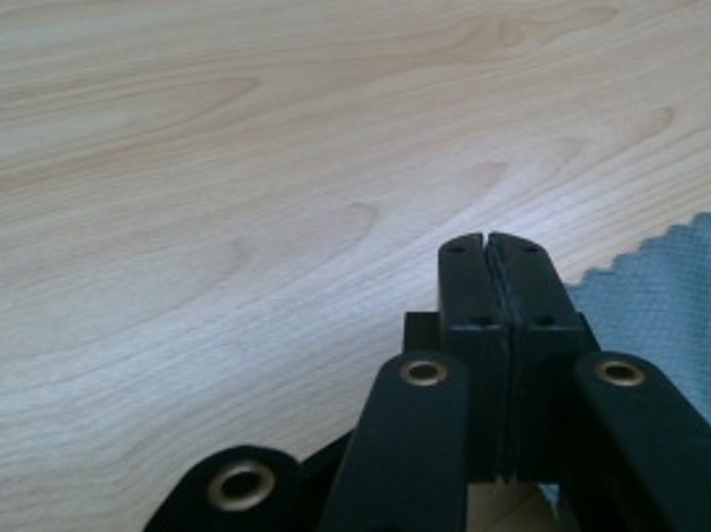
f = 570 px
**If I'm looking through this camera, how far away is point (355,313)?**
17.1 cm or so.

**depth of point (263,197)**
About 18.6 cm.

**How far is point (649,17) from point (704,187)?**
About 9.2 cm apart.

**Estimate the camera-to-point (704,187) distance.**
About 20.0 cm from the camera.

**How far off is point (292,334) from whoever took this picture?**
16.8 cm.

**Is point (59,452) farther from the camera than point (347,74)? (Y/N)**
N.

